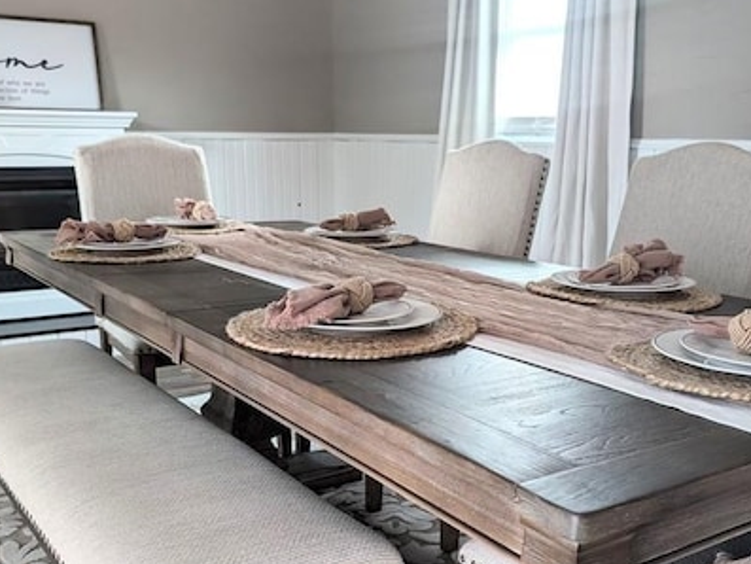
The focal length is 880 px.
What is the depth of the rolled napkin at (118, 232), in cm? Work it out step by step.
Opposite edges: (57, 230), (167, 230)
Physical size: about 27.0 cm
Size in pixels = 167 - 57 = 110 px
Distance = focal length * physical size / size in pixels = 880 * 27.0 / 110 = 216.0 cm
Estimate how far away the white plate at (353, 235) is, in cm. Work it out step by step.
Opposite edges: (304, 233), (392, 234)
Physical size: about 25.0 cm
Size in pixels = sqrt((392 - 304)^2 + (234 - 233)^2) = 88 px
Distance = focal length * physical size / size in pixels = 880 * 25.0 / 88 = 250.0 cm
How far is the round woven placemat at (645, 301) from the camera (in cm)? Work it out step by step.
Opposite edges: (529, 290), (722, 299)
Physical size: about 36.7 cm
Size in pixels = sqrt((722 - 529)^2 + (299 - 290)^2) = 193 px
Distance = focal length * physical size / size in pixels = 880 * 36.7 / 193 = 167.3 cm
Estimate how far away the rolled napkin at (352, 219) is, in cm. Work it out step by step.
Opposite edges: (320, 227), (390, 215)
Physical size: about 20.5 cm
Size in pixels = sqrt((390 - 320)^2 + (227 - 215)^2) = 71 px
Distance = focal length * physical size / size in pixels = 880 * 20.5 / 71 = 254.1 cm
